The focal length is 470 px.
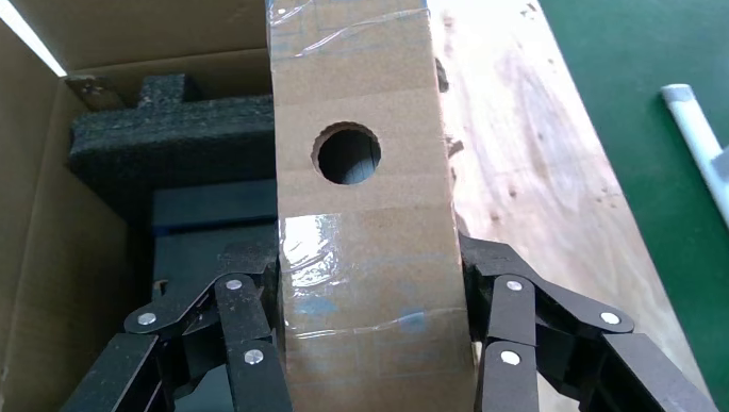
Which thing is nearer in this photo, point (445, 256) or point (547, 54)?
point (445, 256)

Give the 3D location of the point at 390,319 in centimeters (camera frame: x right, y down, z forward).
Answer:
(0.7, 3.1, 12.4)

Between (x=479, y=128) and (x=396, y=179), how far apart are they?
102.1 centimetres

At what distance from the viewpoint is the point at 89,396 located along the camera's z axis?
0.080m

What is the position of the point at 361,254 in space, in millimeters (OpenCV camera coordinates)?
(-1, 13, 127)

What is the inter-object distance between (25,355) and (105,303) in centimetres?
11.9

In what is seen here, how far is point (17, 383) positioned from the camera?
31.5 centimetres

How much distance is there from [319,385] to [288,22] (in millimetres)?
105

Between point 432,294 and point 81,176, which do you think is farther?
point 81,176

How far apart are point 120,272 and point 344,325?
0.437m

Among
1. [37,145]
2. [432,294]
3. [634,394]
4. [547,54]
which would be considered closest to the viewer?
[634,394]

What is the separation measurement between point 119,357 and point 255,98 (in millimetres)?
349

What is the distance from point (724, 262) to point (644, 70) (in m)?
0.546

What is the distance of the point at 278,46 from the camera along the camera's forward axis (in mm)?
138

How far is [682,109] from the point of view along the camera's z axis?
124.0 cm

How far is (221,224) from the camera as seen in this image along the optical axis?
459 millimetres

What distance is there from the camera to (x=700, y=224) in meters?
1.148

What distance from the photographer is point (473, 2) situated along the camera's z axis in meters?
1.238

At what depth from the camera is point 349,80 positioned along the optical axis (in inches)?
5.34

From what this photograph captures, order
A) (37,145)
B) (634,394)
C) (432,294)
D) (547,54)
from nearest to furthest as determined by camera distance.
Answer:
(634,394)
(432,294)
(37,145)
(547,54)

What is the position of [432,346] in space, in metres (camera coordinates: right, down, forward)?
(0.018, 0.037, 0.123)

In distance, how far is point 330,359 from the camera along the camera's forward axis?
0.123 metres

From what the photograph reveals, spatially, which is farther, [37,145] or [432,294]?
[37,145]
